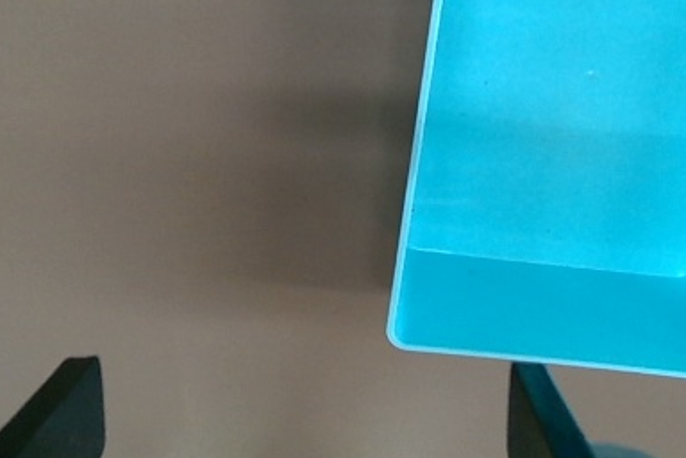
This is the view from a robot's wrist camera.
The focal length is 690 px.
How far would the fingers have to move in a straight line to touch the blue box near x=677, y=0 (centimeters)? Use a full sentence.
The distance separating the blue box near x=677, y=0 from the fingertips is 38.2 cm.
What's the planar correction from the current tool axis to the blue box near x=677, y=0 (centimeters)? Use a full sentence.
The alignment correction needed for the blue box near x=677, y=0 in the end effector's frame is 22.0 cm to the right and 10.8 cm up.
